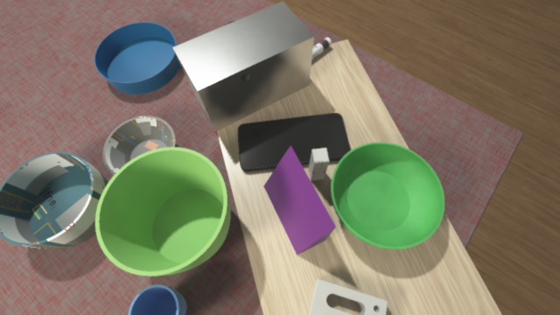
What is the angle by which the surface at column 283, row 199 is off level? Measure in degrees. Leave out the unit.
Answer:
65
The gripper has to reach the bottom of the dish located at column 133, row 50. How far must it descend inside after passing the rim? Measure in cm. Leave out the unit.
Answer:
2.7
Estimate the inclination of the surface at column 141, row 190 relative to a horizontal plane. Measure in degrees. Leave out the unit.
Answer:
81
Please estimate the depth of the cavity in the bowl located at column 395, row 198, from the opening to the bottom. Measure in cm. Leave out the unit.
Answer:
3.3
